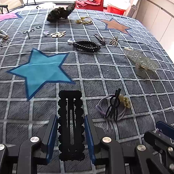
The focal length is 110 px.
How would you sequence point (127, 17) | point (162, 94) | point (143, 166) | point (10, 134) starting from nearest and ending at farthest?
point (143, 166)
point (10, 134)
point (162, 94)
point (127, 17)

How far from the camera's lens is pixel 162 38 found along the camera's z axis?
4.185 ft

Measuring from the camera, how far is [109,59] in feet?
0.858

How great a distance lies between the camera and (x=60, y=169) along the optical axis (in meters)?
0.122

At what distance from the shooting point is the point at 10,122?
141 mm

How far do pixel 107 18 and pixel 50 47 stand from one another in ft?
1.066

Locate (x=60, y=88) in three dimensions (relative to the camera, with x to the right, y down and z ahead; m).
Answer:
(-0.045, 0.003, 0.192)

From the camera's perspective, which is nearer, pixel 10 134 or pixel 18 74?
pixel 10 134

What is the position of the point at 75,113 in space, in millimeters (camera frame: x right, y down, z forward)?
(-12, 29, 125)

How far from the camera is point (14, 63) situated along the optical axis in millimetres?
208

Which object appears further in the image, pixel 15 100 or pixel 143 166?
pixel 15 100

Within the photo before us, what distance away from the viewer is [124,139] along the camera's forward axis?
162mm

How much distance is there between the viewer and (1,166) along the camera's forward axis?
4.1 cm

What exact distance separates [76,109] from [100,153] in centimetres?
6.4

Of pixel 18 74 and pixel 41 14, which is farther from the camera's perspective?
pixel 41 14

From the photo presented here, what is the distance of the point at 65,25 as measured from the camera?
32.5 cm

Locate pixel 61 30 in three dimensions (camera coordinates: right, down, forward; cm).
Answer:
(-7.1, -16.9, 30.6)

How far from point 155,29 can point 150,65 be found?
1.636 metres

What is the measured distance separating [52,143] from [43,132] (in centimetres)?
1.3

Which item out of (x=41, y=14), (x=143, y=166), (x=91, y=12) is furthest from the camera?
(x=91, y=12)

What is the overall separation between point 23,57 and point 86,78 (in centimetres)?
14.6

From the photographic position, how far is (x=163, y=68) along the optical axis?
0.297 meters

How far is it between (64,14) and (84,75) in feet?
0.853
